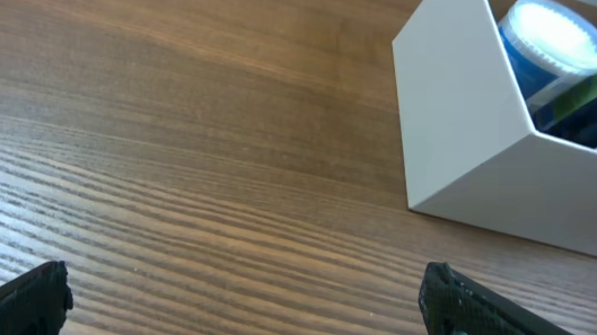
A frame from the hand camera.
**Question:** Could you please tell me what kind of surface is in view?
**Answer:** A brown wood-grain surface

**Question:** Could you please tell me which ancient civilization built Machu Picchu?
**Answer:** Machu Picchu was built by the Inca civilization in the 15th century.

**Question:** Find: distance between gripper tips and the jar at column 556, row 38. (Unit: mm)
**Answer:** 317 millimetres

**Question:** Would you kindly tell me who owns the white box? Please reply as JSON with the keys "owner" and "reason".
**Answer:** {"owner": null, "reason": "The photo doesn't show who owns the box."}

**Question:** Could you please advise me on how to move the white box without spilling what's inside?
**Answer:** Keep it upright and move it slowly.

